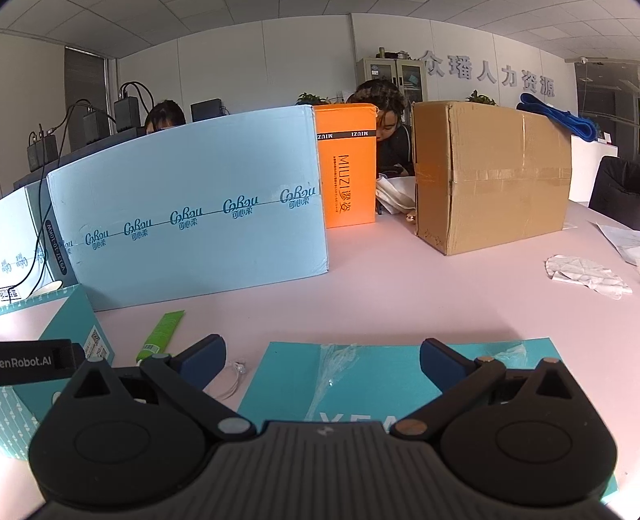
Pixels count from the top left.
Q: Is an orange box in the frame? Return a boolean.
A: true
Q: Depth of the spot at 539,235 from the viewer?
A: 56.5 centimeters
